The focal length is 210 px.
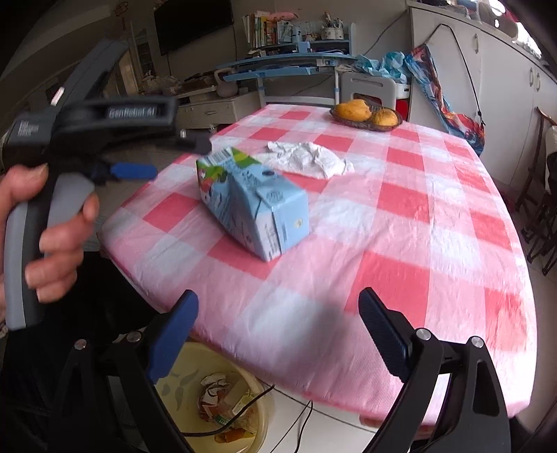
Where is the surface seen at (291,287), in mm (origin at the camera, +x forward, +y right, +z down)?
(139, 8, 36)

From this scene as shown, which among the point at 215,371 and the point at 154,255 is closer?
the point at 154,255

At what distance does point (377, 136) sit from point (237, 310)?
0.34 meters

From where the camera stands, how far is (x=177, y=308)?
8.8 centimetres

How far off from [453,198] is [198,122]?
1.97 metres

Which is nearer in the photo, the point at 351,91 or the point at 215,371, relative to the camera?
the point at 215,371

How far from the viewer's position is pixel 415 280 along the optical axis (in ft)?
0.42

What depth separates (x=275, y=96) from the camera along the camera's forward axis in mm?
1404

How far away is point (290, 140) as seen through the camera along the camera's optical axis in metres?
0.31

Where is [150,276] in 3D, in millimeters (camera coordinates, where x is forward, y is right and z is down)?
(153, -107, 35)

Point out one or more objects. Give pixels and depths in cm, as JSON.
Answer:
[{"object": "yellow bin", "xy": [223, 400], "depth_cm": 35.4}]

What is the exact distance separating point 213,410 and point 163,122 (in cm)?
52.1

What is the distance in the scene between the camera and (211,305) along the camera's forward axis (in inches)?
5.26

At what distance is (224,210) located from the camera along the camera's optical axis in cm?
17.1

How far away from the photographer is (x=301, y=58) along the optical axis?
31.76 inches

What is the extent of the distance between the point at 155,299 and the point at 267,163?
202 millimetres

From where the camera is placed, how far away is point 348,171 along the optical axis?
23.6 cm

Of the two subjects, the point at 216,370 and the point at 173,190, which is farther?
the point at 216,370
